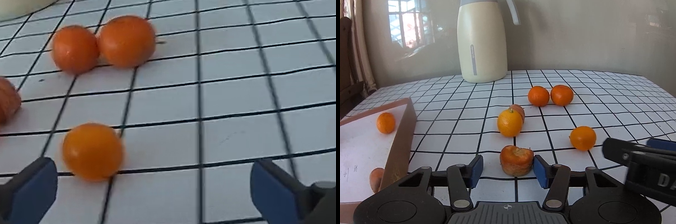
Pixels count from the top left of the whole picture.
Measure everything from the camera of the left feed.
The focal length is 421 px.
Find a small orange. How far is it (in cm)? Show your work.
Location: (92, 152)
Opposite edges: (92, 122), (92, 182)
Apparent size = 182 - 122 = 60 px
Real size ≈ 3.1 cm
Depth = focal length · real size / apparent size = 421 · 3.1 / 60 = 21.8 cm
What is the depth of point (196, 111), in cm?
25.9
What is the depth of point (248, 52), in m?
0.309
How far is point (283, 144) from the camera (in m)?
0.219
